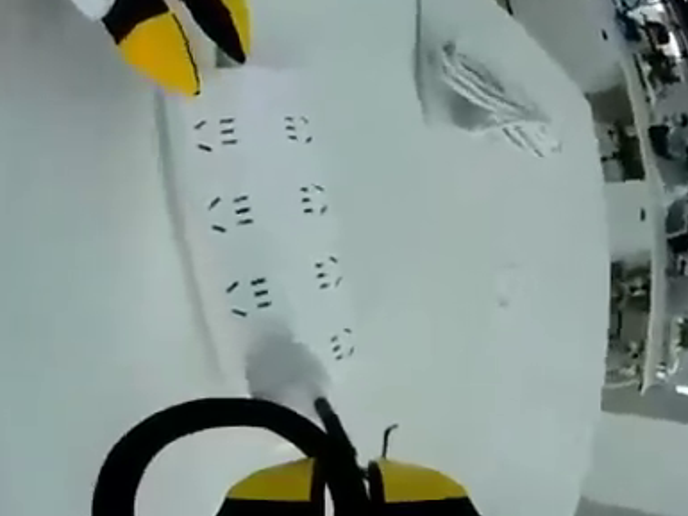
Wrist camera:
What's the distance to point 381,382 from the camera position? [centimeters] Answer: 28.8
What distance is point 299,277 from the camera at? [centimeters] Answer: 24.8
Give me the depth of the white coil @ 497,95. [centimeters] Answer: 35.8
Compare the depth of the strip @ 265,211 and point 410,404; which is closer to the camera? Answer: strip @ 265,211
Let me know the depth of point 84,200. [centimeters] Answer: 16.7
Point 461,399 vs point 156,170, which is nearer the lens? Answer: point 156,170
